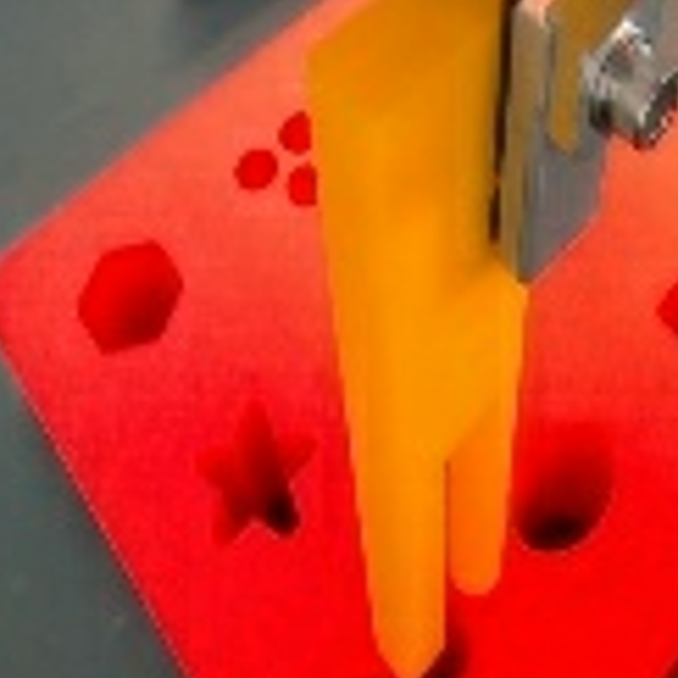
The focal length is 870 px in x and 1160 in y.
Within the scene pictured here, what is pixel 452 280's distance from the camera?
0.466ft

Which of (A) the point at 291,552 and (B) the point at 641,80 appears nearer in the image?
(B) the point at 641,80

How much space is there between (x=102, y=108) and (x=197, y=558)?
0.707 ft

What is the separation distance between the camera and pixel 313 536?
26.0 centimetres

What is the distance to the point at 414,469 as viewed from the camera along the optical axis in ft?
0.547

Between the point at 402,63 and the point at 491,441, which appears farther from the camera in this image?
the point at 491,441

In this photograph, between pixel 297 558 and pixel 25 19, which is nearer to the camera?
pixel 297 558

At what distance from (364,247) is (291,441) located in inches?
6.07

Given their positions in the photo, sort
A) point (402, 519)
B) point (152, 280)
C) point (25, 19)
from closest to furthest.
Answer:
point (402, 519), point (152, 280), point (25, 19)

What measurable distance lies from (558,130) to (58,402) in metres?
0.216

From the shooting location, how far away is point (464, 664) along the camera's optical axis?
0.795 feet

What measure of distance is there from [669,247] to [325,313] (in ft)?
0.391

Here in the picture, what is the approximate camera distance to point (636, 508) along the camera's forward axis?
0.251 m

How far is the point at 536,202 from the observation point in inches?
4.97

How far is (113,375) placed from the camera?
29.2 cm

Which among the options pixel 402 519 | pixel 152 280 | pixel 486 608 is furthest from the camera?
pixel 152 280

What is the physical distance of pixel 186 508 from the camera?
26.9 centimetres

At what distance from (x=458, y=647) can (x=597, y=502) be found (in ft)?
0.204

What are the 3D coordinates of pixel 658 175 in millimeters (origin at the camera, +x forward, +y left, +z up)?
(303, -115, 44)

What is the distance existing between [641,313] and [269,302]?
12.4 cm

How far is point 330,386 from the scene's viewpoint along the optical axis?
281 mm

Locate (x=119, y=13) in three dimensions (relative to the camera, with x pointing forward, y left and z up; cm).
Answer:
(44.8, 10.8, 12.1)

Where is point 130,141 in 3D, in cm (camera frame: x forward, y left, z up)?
(40.8, 9.3, 6.7)
